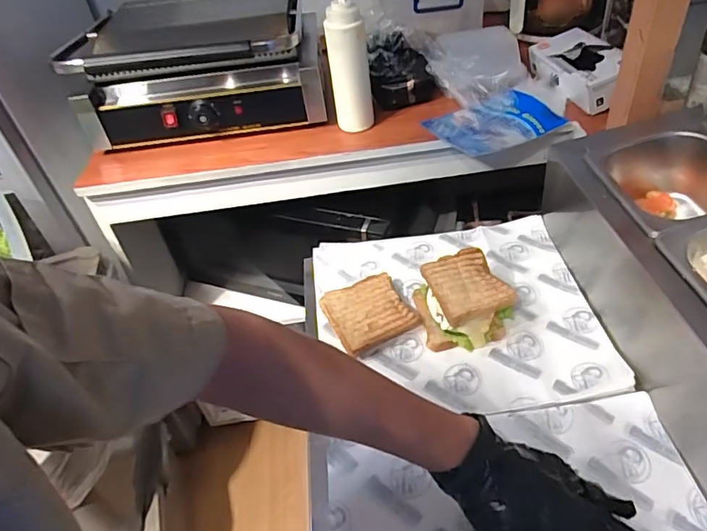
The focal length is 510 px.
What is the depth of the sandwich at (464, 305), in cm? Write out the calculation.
Edges: (412, 299), (517, 299)
True size ≈ 13.5 cm
Apparent size = 517 - 412 = 105 px
Distance from the camera = focal length × true size / apparent size = 510 × 13.5 / 105 = 65.6 cm
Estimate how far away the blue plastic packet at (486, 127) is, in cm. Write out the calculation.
Edges: (423, 126), (566, 121)
True size ≈ 25.8 cm
Apparent size = √((566 - 423)² + (126 - 121)²) = 143 px
Distance from the camera = focal length × true size / apparent size = 510 × 25.8 / 143 = 92.0 cm
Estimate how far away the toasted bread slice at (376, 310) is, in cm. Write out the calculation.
Edges: (332, 330), (401, 297)
True size ≈ 10.2 cm
Apparent size = √((401 - 332)² + (330 - 297)²) = 76 px
Distance from the camera = focal length × true size / apparent size = 510 × 10.2 / 76 = 68.4 cm
